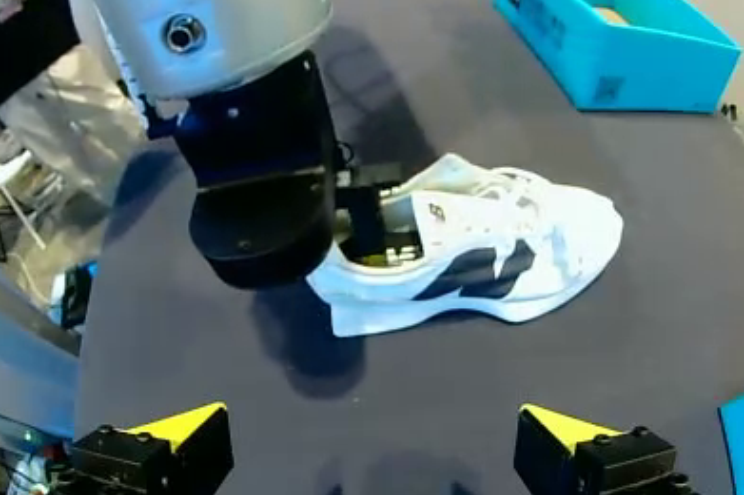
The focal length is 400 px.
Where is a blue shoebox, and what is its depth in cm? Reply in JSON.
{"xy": [659, 56], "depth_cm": 37.7}
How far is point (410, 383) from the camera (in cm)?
31.8
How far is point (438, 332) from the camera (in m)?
0.34
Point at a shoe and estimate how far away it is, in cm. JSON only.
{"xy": [514, 244], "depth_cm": 28.6}
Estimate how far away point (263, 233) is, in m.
0.17
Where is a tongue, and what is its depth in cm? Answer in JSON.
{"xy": [448, 217], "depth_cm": 28.3}
